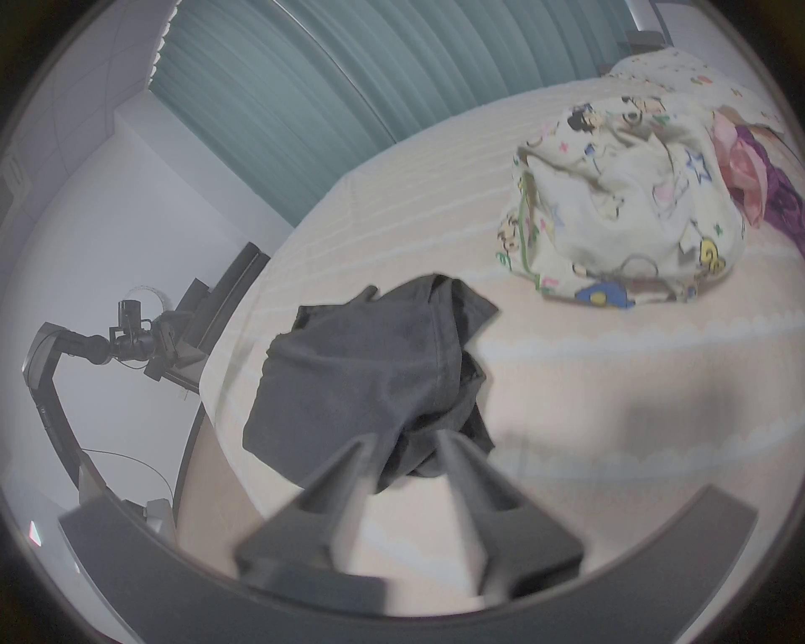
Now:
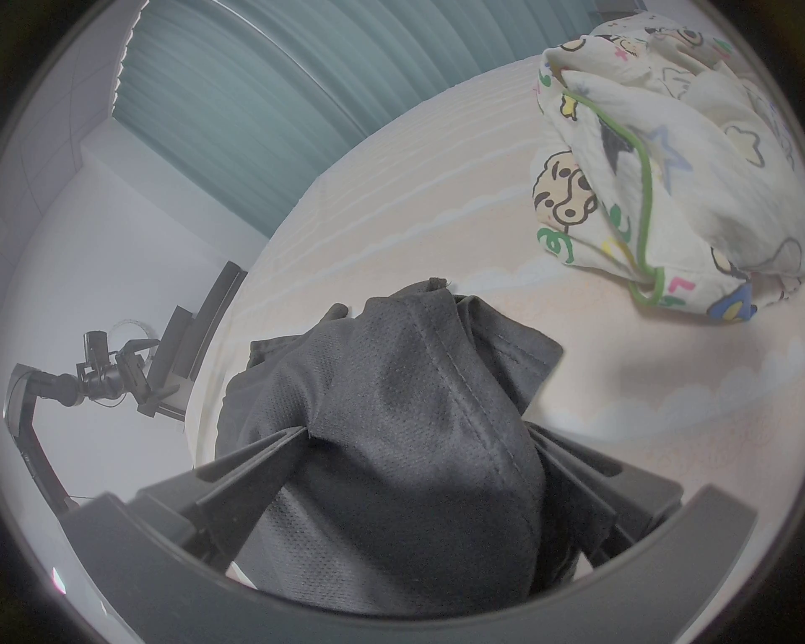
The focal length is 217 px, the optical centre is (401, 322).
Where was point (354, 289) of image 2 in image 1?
[383, 276]
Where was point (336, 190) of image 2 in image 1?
[366, 194]
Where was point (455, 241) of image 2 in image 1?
[453, 253]
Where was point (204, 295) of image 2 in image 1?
[222, 271]
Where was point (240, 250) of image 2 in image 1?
[261, 232]
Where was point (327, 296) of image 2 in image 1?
[361, 279]
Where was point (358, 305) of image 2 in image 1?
[385, 287]
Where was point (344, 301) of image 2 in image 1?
[375, 283]
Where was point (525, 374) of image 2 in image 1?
[475, 318]
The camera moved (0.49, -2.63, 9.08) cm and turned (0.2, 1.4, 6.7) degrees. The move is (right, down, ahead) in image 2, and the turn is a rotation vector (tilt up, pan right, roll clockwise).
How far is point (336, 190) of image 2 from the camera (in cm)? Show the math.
In image 1: (366, 194)
Lens distortion: too large to triangulate
Depth by eye ≈ 48.2 cm
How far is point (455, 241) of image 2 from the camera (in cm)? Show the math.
In image 1: (453, 253)
Lens distortion: small
With the camera's turn undone = (453, 253) rotated by (-0.2, -1.4, -6.7) degrees = (439, 249)
Disparity in x = 439 - 455 = -16 px
Pixels from centre = 439 - 401 = 38 px
Depth = (focal length × move right - pixels from centre × move ahead) / disparity = (217 × 0.49 - 38 × 9.08) / (-16) = (106.33 - 345.04) / (-16) = -238.71 / (-16) = 14.9 cm
